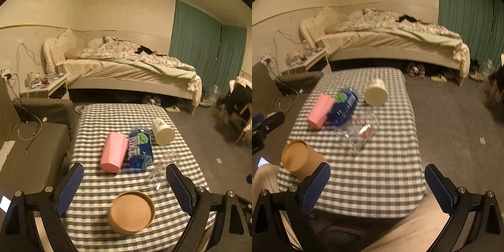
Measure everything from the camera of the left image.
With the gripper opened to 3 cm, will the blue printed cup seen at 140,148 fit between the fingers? no
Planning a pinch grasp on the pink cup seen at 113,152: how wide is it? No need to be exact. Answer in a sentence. The span of the pink cup seen at 113,152 from edge to edge is 6 cm.
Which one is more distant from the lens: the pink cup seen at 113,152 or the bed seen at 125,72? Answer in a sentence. Of the pair the pink cup seen at 113,152 and the bed seen at 125,72, the one farther out is the bed.
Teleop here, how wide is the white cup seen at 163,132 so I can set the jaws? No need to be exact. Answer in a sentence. The breadth of the white cup seen at 163,132 is about 6 cm.
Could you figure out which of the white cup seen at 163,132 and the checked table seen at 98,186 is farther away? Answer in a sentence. Measured from the camera, the farther of the white cup seen at 163,132 and the checked table seen at 98,186 is the white cup.
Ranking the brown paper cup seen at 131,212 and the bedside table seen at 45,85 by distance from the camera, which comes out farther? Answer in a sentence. In this photo, of the brown paper cup seen at 131,212 and the bedside table seen at 45,85, the more distant one is the bedside table.
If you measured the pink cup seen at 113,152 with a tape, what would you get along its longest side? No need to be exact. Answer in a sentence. The physical length of the pink cup seen at 113,152 comes to roughly 11 cm.
